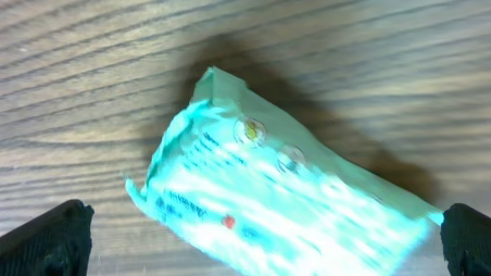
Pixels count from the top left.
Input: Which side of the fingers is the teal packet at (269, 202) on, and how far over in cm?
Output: Left 0.2 cm.
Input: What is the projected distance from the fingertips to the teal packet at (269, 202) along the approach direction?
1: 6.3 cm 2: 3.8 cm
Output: 2
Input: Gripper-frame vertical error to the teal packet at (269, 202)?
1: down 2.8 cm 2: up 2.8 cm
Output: 1
